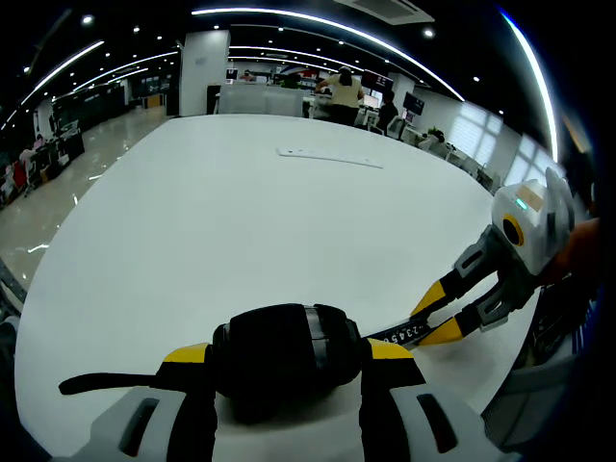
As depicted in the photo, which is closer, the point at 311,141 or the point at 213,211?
the point at 213,211

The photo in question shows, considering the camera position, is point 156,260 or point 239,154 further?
point 239,154

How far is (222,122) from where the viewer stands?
1.983ft

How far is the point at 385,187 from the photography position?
0.376m

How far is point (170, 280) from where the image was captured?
6.87 inches

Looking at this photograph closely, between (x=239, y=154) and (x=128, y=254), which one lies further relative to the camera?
(x=239, y=154)

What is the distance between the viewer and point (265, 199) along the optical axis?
286 mm

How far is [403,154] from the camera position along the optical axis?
2.022ft

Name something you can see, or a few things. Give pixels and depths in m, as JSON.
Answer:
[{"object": "case", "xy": [284, 349], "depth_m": 0.075}]

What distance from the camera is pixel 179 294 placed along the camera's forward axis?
0.166 meters

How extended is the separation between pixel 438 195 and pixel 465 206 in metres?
0.111

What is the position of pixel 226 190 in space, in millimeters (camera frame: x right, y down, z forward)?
(-111, -83, 293)

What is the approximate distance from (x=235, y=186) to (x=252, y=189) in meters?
0.030

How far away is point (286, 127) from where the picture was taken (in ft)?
1.970

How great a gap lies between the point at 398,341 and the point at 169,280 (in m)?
0.226

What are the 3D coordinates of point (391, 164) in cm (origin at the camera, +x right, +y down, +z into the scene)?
(25.4, -22.1, 49.4)

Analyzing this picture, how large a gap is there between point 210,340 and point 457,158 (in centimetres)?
423.1

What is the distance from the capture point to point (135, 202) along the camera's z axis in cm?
24.9
